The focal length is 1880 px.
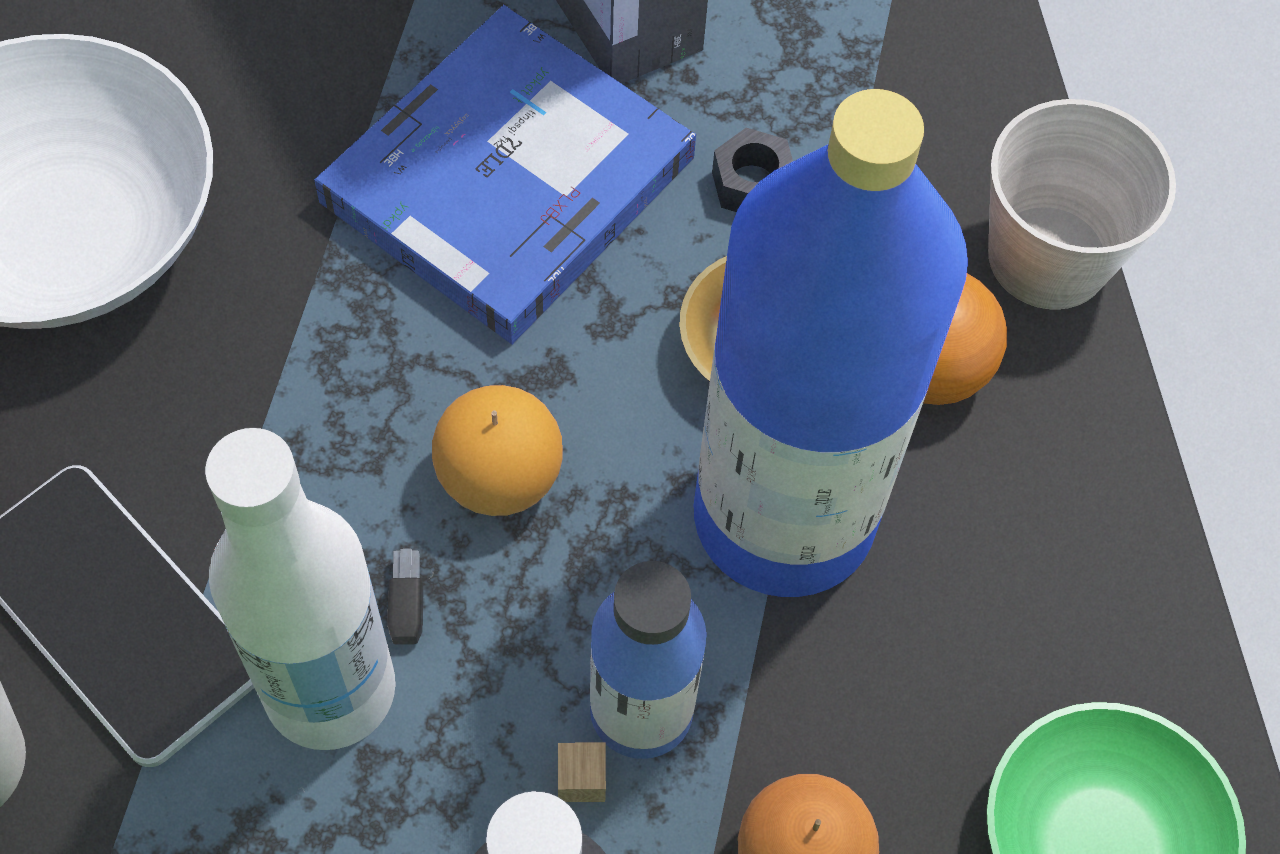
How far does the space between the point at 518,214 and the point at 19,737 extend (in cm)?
34.3

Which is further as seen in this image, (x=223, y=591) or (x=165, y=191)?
(x=165, y=191)

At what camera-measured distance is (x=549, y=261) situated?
930 millimetres

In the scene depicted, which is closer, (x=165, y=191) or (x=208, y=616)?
(x=208, y=616)

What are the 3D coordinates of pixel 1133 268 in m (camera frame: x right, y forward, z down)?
(0.547, 2.084, -0.176)

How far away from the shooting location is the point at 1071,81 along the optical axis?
7.210 ft

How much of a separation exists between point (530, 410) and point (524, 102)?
196mm

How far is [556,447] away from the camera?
865 millimetres

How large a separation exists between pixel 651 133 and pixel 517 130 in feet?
0.226

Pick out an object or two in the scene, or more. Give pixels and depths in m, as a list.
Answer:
- box (506, 172): 0.953 m
- phone (116, 616): 0.855 m

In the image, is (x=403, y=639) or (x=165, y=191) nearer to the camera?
(x=403, y=639)

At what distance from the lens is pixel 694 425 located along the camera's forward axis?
91.7 centimetres

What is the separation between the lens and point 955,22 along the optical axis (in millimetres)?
1034

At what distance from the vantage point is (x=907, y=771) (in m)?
0.843

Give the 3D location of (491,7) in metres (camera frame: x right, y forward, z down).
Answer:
(-0.081, 1.028, -0.230)

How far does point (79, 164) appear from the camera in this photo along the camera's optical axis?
970 mm

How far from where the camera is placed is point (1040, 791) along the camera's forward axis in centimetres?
83.5

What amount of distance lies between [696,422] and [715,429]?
0.131m
